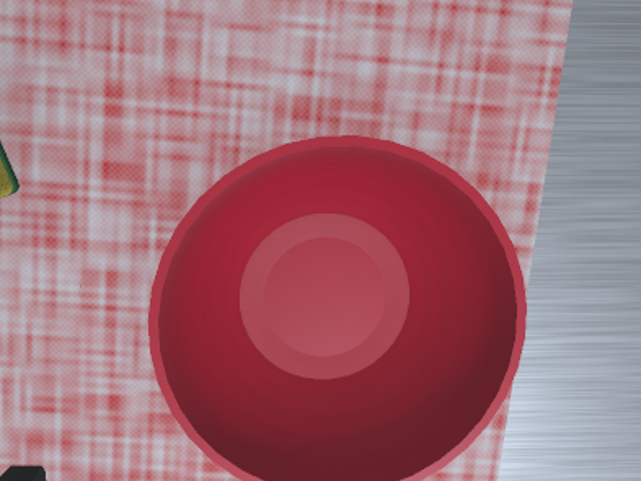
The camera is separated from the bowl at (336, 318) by 24.4 centimetres.
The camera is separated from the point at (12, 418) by 24.1 centimetres.
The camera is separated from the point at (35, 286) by 23.4 centimetres.
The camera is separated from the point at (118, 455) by 24.7 centimetres.
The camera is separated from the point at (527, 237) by 25.2 centimetres.
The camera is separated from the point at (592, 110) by 24.8 centimetres.
